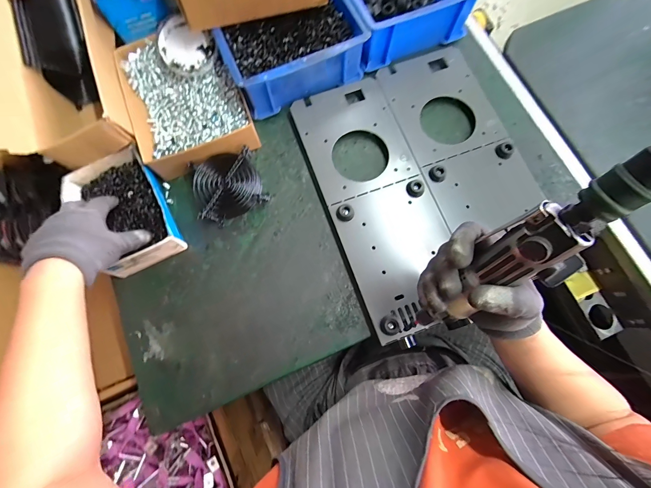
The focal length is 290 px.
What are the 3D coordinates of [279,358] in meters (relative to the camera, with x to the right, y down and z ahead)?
(-0.062, 0.153, 0.389)

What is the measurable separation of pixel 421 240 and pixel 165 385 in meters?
0.39

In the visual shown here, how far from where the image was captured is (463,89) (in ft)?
1.50

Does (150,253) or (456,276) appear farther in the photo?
(150,253)

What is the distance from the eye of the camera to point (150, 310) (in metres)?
0.41

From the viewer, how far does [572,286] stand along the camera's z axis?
1.627ft

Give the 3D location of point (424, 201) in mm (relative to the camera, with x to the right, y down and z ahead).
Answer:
(144, -62, 423)

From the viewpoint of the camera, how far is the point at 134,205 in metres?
0.42

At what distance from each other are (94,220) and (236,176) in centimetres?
17.8

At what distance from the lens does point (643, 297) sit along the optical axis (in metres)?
0.42

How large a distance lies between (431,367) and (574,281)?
288mm

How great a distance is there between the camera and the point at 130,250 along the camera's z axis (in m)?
0.37

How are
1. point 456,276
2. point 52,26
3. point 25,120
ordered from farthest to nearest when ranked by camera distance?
point 52,26 > point 25,120 > point 456,276

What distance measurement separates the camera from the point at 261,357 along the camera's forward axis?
389mm

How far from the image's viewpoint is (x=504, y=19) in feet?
1.95

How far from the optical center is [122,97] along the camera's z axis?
41.9 centimetres

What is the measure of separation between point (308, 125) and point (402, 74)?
176mm

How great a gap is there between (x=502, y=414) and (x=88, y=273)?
0.43 m

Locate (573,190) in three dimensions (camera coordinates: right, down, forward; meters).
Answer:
(0.365, -0.080, 0.429)

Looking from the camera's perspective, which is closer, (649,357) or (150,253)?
(150,253)

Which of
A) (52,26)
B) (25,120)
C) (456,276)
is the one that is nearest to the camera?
(456,276)

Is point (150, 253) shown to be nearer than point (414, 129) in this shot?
Yes

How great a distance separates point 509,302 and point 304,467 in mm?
212
